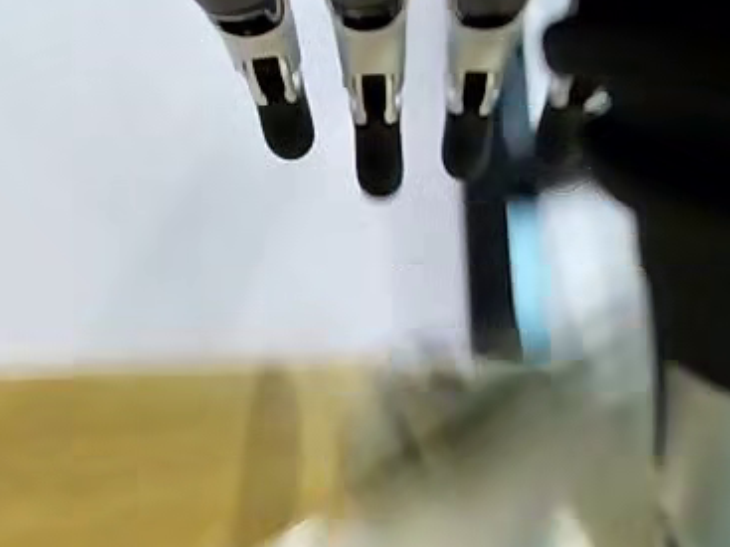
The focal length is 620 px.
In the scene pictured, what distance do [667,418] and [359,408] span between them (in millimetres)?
183

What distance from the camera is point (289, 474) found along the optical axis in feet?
0.736

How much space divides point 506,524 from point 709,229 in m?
0.130

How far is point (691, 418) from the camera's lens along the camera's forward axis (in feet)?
0.214

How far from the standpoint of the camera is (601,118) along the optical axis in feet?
0.204

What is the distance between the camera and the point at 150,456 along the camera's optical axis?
0.658 feet

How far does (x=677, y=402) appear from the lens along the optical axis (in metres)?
0.066

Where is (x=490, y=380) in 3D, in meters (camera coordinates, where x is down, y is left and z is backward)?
(0.034, -0.040, -0.193)

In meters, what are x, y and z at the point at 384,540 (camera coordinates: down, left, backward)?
(0.073, -0.006, -0.173)

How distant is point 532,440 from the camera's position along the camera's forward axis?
168 millimetres

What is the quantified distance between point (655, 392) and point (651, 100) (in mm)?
40

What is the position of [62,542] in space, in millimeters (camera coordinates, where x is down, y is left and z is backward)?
(72, 79, -183)

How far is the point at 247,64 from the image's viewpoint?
141mm

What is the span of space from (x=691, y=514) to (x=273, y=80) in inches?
4.71

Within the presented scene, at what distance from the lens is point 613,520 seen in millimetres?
146

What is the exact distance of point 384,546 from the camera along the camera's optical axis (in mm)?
172
